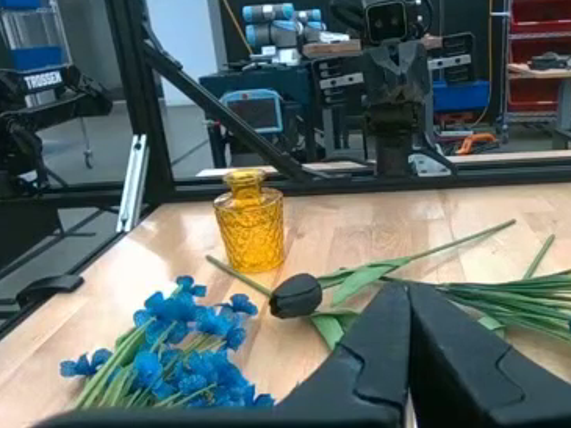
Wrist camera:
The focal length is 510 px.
What's the camera's distance to the spot at (136, 196)? Answer in inches. 29.3 inches.
Compute the norm of the vector from the spot at (32, 60) to the spot at (506, 199). Answer in inches. 156.6 inches.
Say how far the spot at (171, 67) is from the spot at (14, 266). Answer in inches. 97.8 inches.
the spot at (506, 199) further than 20 inches from cam
True or false? True.
Depth check: which is nearer the camera, the spot at (413, 292) or the spot at (171, 67)? The spot at (413, 292).
From this vantage point, how far off is the spot at (540, 331)? Answer in inches. 14.8 inches.
If you stretched a string from the spot at (413, 292) straight to the spot at (136, 196), how long would it be? Answer in inches. 27.0 inches.
Determine whether the spot at (32, 60) is positioned farther from the camera than the spot at (14, 266). True or false? True.
